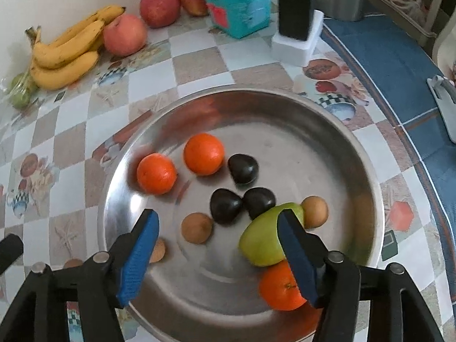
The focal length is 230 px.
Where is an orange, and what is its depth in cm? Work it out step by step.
Pixel: (203, 149)
Endpoints: (186, 142), (220, 165)
Span in pixels = sqrt((220 - 186)**2 + (165 - 142)**2) = 41 px
Physical span ~ 3.5 cm
Depth = focal length * physical span / span in pixels = 230 * 3.5 / 41 = 19.6 cm
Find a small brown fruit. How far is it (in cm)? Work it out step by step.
Pixel: (195, 226)
Endpoints: (181, 223), (210, 232)
Span in pixels = sqrt((210 - 181)**2 + (232 - 223)**2) = 30 px
Physical span ~ 2.4 cm
Depth = focal length * physical span / span in pixels = 230 * 2.4 / 30 = 18.4 cm
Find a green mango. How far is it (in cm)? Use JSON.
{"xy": [259, 243], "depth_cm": 14.3}
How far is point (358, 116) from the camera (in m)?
0.207
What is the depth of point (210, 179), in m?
0.207
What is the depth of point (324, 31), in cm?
27.9
